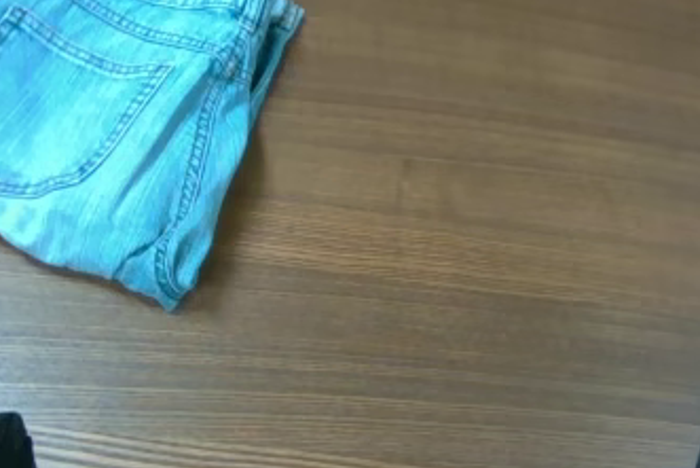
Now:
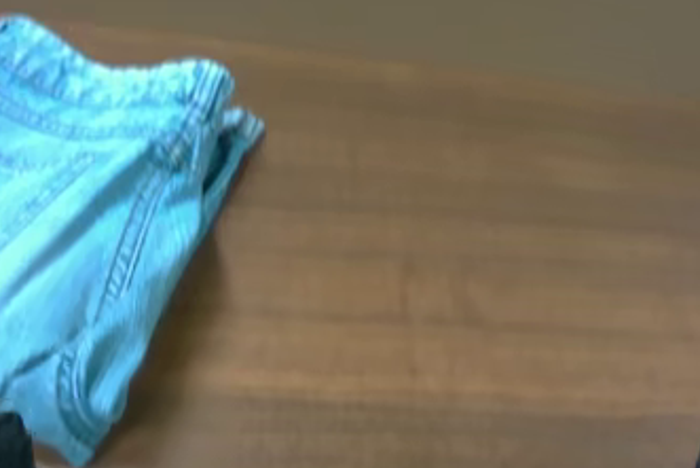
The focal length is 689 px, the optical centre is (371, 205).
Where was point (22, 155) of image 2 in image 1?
[110, 55]
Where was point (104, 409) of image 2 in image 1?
[185, 282]
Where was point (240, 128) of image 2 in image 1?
[283, 19]
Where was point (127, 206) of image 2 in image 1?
[194, 120]
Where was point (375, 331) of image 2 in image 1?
[375, 218]
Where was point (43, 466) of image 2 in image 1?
[147, 307]
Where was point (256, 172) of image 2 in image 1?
[295, 61]
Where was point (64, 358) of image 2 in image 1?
[159, 250]
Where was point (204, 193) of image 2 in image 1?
[252, 92]
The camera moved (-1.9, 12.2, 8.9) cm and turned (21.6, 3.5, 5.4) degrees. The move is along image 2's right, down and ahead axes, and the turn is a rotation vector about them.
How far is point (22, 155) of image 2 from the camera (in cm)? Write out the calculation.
Same point in image 1: (110, 55)
Lens distortion: small
With the camera's turn undone = (110, 55) rotated by (-21.6, -3.5, -5.4) degrees = (60, 345)
Shift in y = 345 − 155 = 190 px
Pixels from centre = 345 − 205 = 140 px
Depth = (focal length × move down − pixels from centre × move ahead) ÷ shift = (689 × 12.2 − 140 × 8.9) ÷ 190 = (8405.8 − 1246) ÷ 190 = 7159.8 ÷ 190 = 37.7 cm
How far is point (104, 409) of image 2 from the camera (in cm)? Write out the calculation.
Same point in image 1: (185, 282)
Lens distortion: small
With the camera's turn undone = (185, 282) rotated by (-21.6, -3.5, -5.4) degrees = (133, 599)
Shift in y = 599 − 409 = 190 px
Pixels from centre = 599 − 205 = 394 px
Depth = (focal length × move down − pixels from centre × move ahead) ÷ shift = (689 × 12.2 − 394 × 8.9) ÷ 190 = (8405.8 − 3506.6) ÷ 190 = 4899.2 ÷ 190 = 25.8 cm
